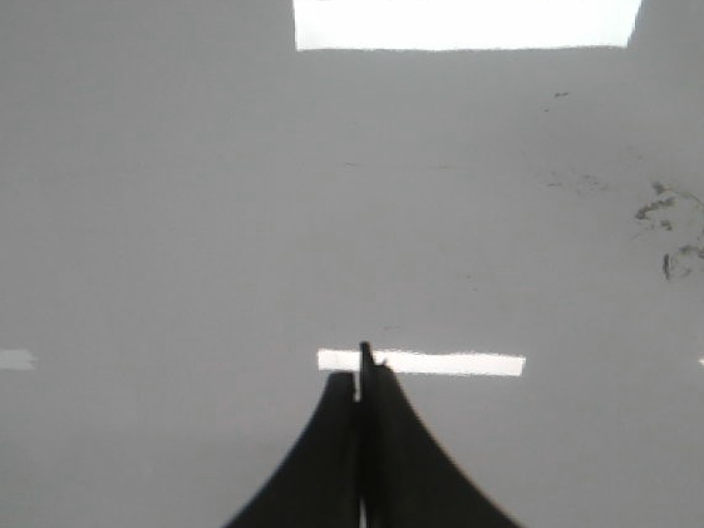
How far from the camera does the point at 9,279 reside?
1.189ft

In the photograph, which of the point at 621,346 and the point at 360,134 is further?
the point at 360,134

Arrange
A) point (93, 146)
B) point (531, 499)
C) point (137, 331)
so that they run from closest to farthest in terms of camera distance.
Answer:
point (531, 499) < point (137, 331) < point (93, 146)

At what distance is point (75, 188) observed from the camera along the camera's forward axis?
1.218 feet

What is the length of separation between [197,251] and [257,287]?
4.2cm

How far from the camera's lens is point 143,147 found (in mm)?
375

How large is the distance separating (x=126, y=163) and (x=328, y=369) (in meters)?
0.174

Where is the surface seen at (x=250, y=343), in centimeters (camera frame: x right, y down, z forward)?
(-5.7, 4.4, 34.8)

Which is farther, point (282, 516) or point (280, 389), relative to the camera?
point (280, 389)

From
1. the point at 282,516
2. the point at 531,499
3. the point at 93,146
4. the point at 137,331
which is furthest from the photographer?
the point at 93,146

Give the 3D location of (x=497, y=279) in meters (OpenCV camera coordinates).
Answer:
(0.082, 0.008, 0.350)

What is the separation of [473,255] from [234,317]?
141 mm

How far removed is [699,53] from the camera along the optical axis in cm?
37.3

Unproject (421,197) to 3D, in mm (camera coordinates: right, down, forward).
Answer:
(41, -39, 362)

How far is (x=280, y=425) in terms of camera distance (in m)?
0.339

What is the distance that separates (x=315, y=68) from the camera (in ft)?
1.252

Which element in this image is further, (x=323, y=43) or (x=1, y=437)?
(x=323, y=43)

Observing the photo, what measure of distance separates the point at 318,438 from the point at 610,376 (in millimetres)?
290

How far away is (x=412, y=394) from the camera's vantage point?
1.114 feet

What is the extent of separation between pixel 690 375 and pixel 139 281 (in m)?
0.308

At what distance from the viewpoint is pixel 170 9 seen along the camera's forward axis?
0.394m

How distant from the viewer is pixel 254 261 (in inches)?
14.09

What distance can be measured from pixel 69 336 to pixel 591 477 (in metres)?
0.294
